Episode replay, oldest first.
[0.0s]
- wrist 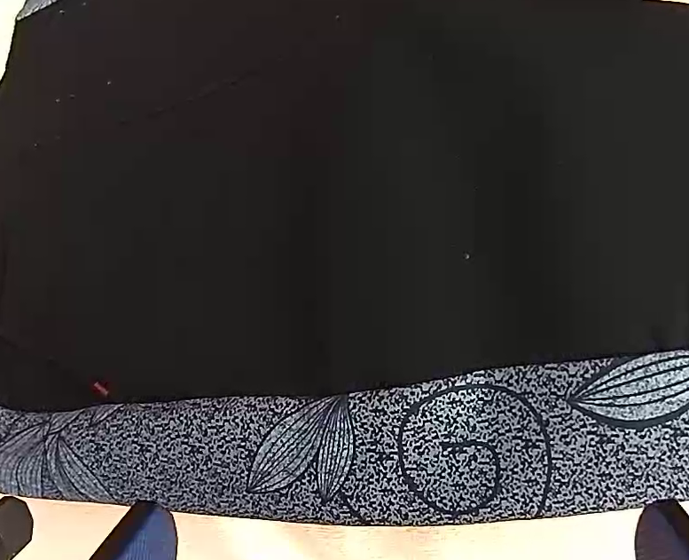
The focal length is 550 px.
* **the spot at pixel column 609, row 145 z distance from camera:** 17 centimetres
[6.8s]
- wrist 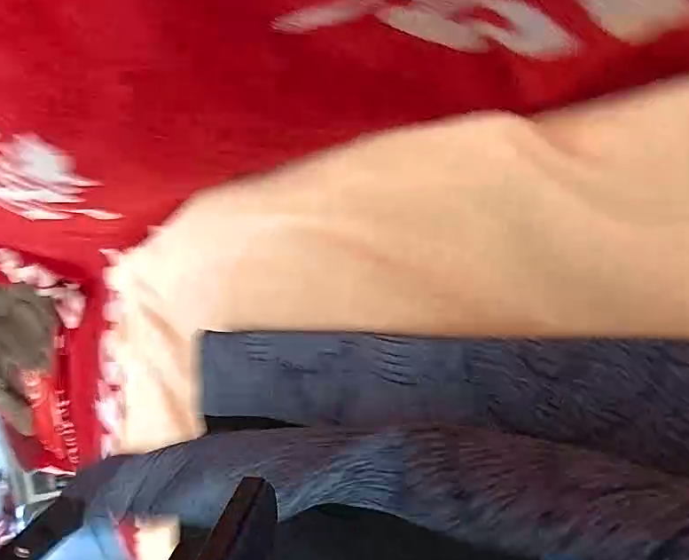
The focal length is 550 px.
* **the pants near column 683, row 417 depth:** 11 centimetres
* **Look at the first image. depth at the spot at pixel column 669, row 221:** 16 centimetres
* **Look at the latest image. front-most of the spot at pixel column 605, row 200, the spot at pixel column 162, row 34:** The spot at pixel column 605, row 200
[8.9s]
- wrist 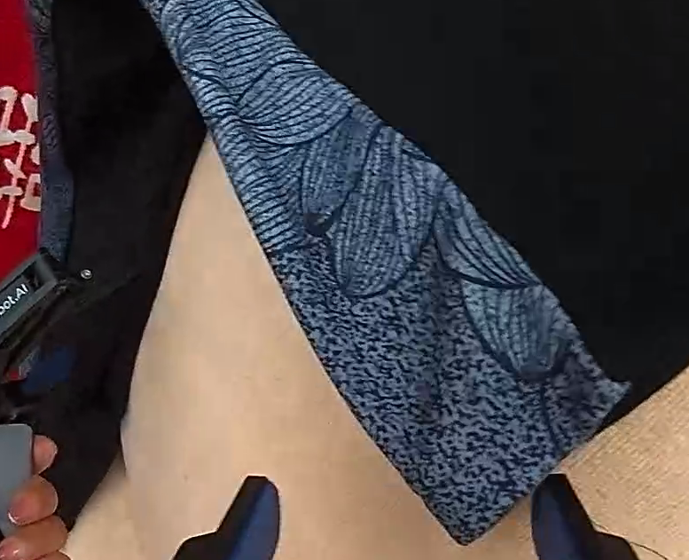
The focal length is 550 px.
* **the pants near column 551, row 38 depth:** 11 centimetres
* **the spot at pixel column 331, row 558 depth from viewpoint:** 18 centimetres
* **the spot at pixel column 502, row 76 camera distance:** 12 centimetres
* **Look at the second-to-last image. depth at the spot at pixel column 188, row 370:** 36 centimetres
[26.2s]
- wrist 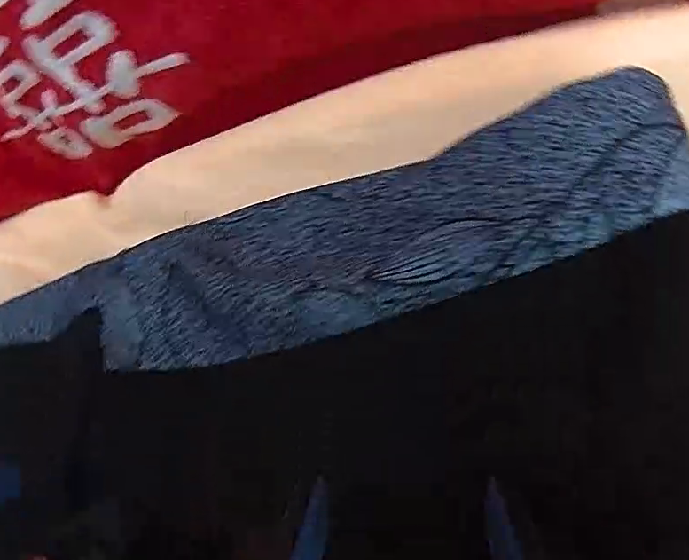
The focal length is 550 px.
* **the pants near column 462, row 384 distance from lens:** 17 centimetres
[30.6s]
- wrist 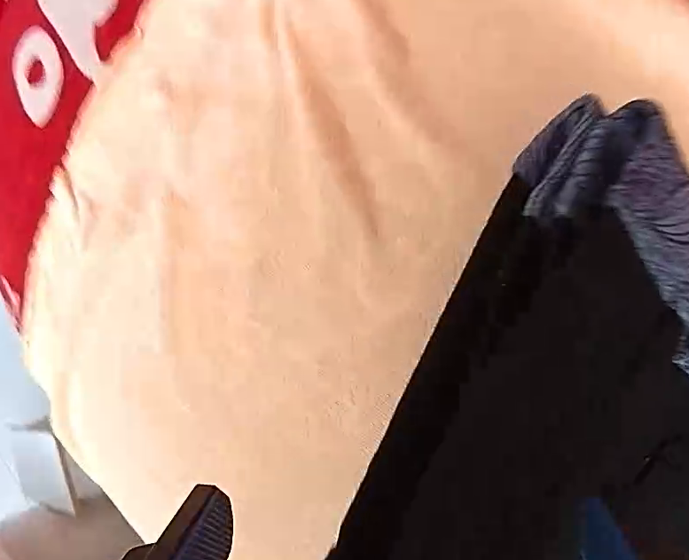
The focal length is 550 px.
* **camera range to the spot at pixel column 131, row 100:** 33 centimetres
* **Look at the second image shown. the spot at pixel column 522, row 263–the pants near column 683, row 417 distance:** 7 centimetres
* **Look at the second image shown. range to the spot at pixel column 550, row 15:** 11 centimetres
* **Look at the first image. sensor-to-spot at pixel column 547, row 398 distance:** 16 centimetres
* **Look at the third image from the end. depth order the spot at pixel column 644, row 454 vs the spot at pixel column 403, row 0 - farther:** The spot at pixel column 403, row 0
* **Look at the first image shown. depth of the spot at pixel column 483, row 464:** 17 centimetres
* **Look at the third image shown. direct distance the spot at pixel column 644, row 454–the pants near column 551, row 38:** 10 centimetres
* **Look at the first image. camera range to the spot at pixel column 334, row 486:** 18 centimetres
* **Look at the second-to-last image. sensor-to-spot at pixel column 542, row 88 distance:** 20 centimetres
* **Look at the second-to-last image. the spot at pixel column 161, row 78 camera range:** 27 centimetres
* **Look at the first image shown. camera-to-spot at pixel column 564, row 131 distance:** 18 centimetres
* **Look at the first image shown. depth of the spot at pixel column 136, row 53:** 26 centimetres
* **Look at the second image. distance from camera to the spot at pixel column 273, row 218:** 27 centimetres
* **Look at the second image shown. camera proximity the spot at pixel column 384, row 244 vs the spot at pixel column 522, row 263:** The spot at pixel column 522, row 263
